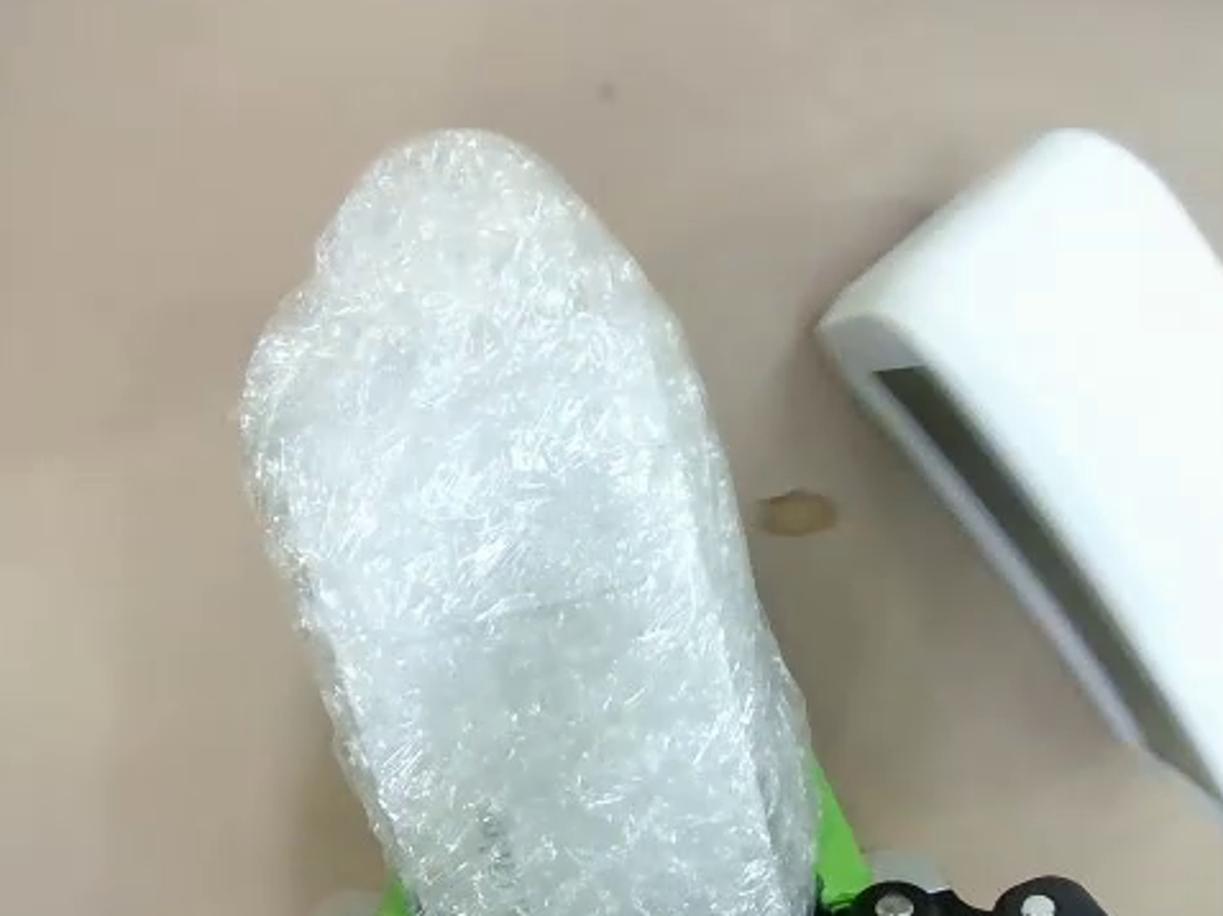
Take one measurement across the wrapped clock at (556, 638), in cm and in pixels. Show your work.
Actual size ≈ 5.1 cm
Edges: (331, 714), (751, 574)
Apparent size = sqrt((751 - 331)^2 + (714 - 574)^2) = 443 px
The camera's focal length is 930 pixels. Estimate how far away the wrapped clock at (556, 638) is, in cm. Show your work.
Depth = focal length * actual size / apparent size = 930 * 5.1 / 443 = 10.7 cm
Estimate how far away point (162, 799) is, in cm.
22.8
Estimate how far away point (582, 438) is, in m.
0.095
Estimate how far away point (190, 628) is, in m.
0.217
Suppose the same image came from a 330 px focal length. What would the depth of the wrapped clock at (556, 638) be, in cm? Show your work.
Depth = focal length * actual size / apparent size = 330 * 5.1 / 443 = 3.8 cm
